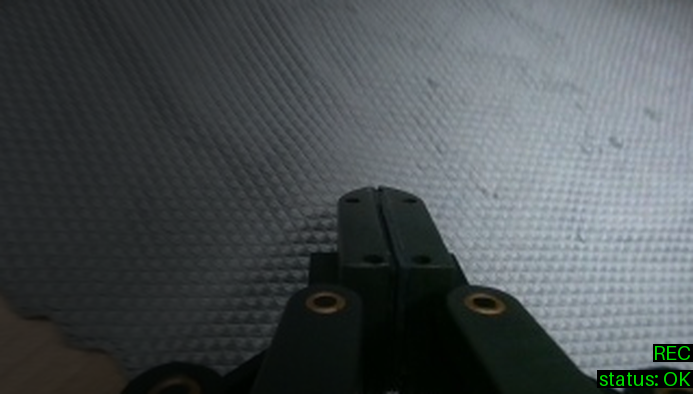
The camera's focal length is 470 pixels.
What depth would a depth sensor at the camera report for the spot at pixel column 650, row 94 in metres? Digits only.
0.173
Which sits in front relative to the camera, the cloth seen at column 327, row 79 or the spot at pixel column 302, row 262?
spot at pixel column 302, row 262
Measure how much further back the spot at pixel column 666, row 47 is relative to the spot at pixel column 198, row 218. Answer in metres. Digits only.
0.077
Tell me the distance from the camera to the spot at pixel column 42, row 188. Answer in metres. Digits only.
0.107
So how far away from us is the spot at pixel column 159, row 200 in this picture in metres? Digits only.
0.112
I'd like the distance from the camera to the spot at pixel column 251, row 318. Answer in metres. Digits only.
0.103
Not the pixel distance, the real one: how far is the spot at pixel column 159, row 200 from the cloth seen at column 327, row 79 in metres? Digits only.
0.060
